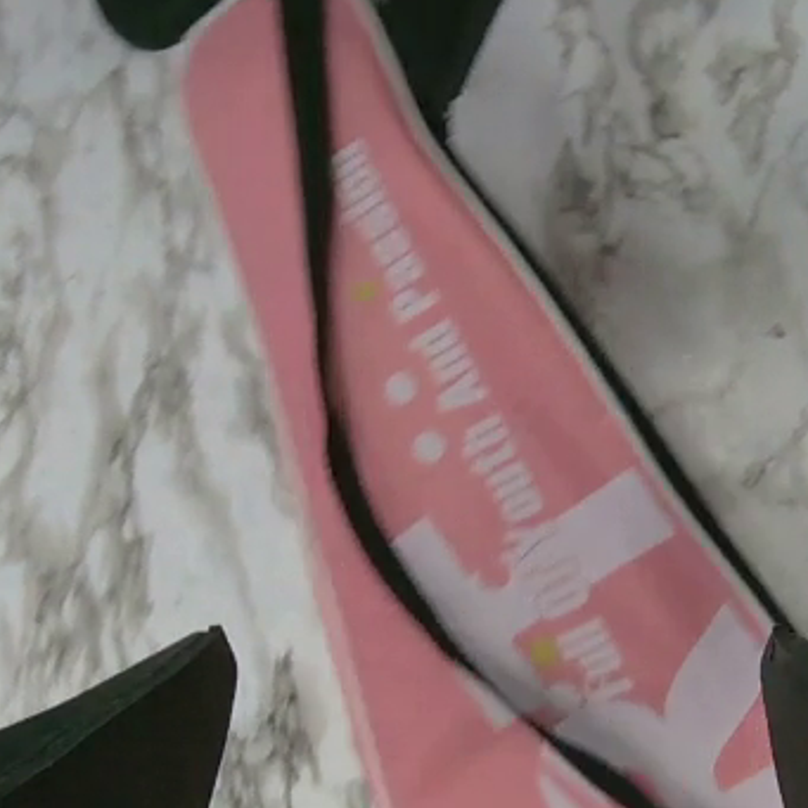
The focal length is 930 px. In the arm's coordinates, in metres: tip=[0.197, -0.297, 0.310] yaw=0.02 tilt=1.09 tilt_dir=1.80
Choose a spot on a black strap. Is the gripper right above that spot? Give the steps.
Black strap: at (311, 138)
Where the gripper would land: (761, 685)
Error right in the image ≈ -0.134 m
Error up in the image ≈ 0.201 m
Image right, in the arm's axes = (cos(yaw), sin(yaw)) = (cos(0.02), sin(0.02)) = (1.000, 0.020)
Image up, in the arm's axes = (-sin(yaw), cos(yaw)) = (-0.020, 1.000)
Move = error right × image right + error up × image up = -0.134 × (1.000, 0.020) + 0.201 × (-0.020, 1.000) = (-0.138, 0.198) m
New position = tip + move = (0.197, -0.297) + (-0.138, 0.198) = (0.059, -0.099) m
Length of the move = √((-0.138)² + 0.198²) = 0.241 m
Lined up (within 0.02 m)? 0.241 ≥ 0.02, so no
